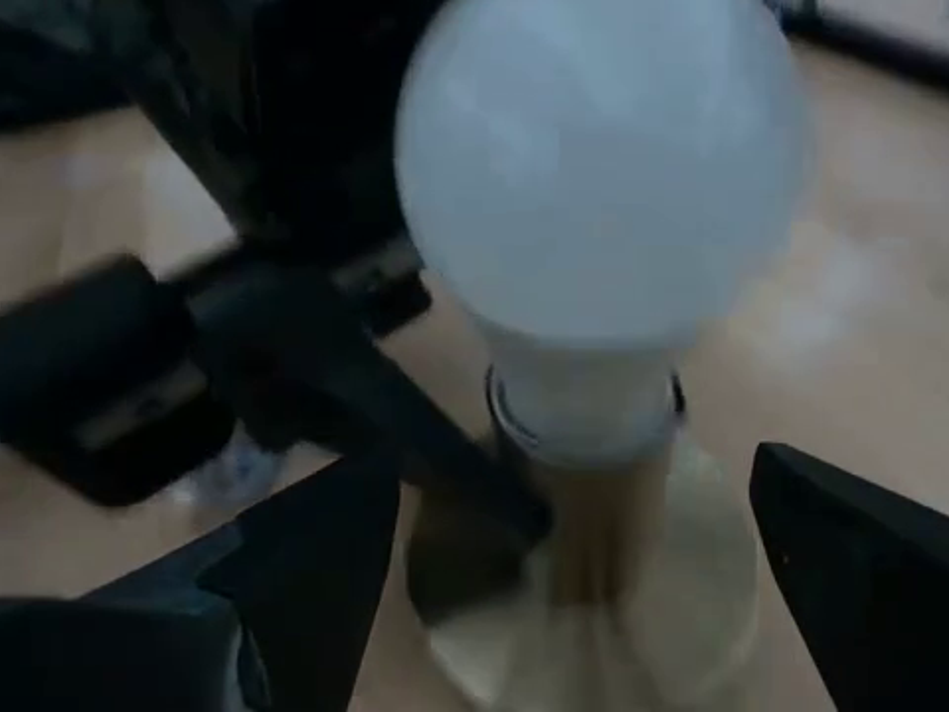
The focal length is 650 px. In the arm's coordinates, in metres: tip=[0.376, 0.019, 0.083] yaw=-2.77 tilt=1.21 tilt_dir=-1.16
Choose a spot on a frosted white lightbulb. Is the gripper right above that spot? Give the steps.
Frosted white lightbulb: pixel (600, 121)
Spot straight below the gripper: (584, 671)
Gap right in the image ≈ 0.006 m
Gap up in the image ≈ 0.012 m
Image right, in the arm's axes = (cos(yaw), sin(yaw)) = (cos(-2.77), sin(-2.77)) = (-0.932, -0.363)
Image up, in the arm's axes = (-sin(yaw), cos(yaw)) = (0.363, -0.932)
Move = gap right × image right + gap up × image up = 0.006 × (-0.932, -0.363) + 0.012 × (0.363, -0.932) = (-0.001, -0.013) m
Target = tip + move = (0.376, 0.019) + (-0.001, -0.013) = (0.375, 0.006) m
Distance to move = √((-0.001)² + (-0.013)²) = 0.013 m
Lined up (within 0.02 m)? 0.013 < 0.02, so yes
